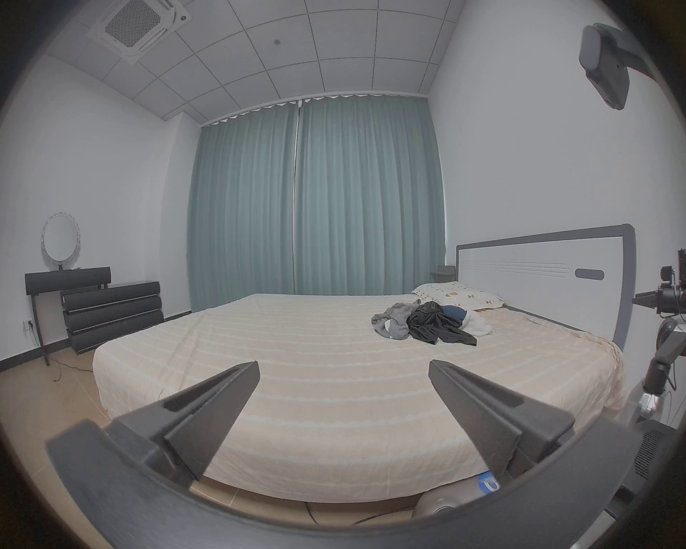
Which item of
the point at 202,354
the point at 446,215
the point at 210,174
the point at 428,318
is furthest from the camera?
the point at 210,174

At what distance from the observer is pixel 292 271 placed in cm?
203.4

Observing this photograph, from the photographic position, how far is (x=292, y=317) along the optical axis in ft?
3.286

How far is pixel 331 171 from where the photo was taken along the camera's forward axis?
192.0 cm

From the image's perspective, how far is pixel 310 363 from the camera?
535 millimetres

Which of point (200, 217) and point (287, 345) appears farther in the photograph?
point (200, 217)

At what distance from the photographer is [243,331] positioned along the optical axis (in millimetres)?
759

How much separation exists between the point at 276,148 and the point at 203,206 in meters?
1.256

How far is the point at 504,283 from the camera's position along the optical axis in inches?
37.45

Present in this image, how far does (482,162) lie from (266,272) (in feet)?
7.749

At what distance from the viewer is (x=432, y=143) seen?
179.9cm

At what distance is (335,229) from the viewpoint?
197.0 centimetres

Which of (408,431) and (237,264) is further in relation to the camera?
(237,264)

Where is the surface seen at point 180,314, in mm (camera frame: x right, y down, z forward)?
(-2200, 556, 1997)

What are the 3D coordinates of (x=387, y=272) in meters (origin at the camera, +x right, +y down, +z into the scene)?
(0.491, -0.012, 1.969)

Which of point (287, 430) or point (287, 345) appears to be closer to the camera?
point (287, 430)

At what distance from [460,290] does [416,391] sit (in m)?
0.982

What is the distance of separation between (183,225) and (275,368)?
105.80 inches

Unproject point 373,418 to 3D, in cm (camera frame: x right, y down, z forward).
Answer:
(6.4, 29.4, 31.7)

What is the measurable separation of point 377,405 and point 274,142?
2.660 meters

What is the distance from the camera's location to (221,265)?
2.105 meters

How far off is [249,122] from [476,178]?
2.809 metres

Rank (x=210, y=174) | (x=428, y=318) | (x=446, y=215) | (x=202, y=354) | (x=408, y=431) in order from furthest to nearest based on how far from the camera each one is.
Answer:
1. (x=210, y=174)
2. (x=446, y=215)
3. (x=428, y=318)
4. (x=202, y=354)
5. (x=408, y=431)
